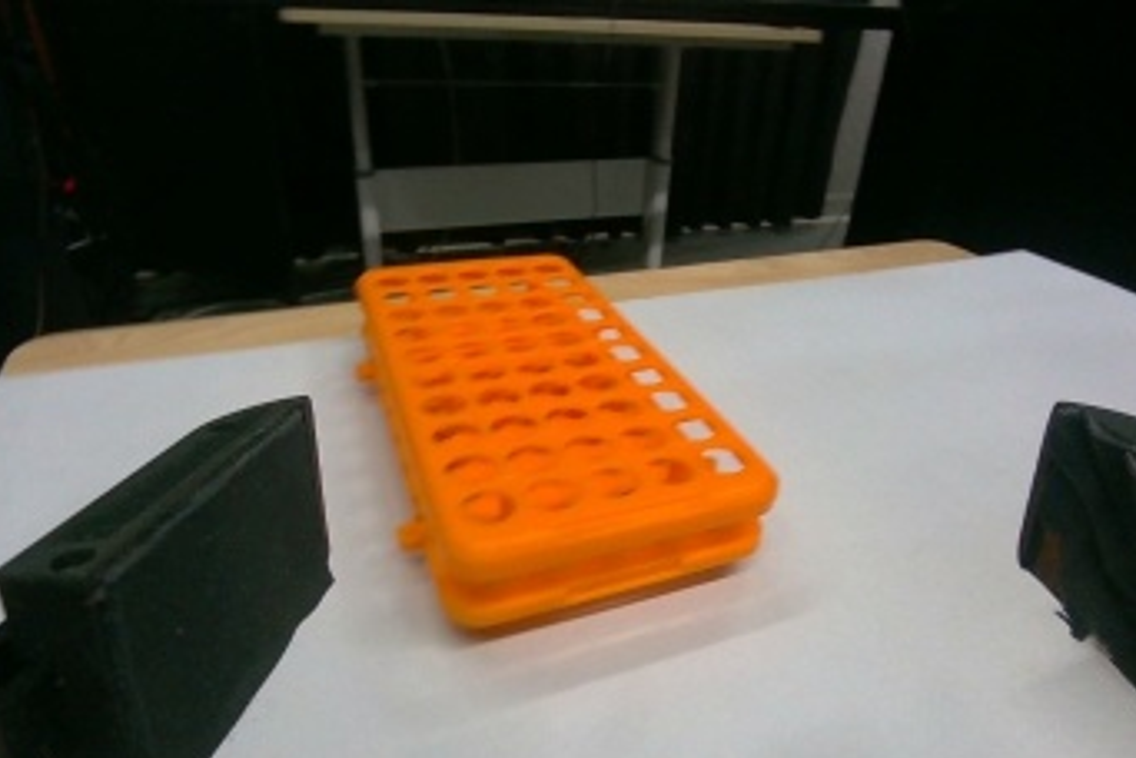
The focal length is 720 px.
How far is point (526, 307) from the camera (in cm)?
38.7
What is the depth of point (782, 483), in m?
0.34
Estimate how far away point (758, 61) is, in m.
2.30
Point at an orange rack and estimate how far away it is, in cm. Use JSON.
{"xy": [592, 490], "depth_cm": 25.3}
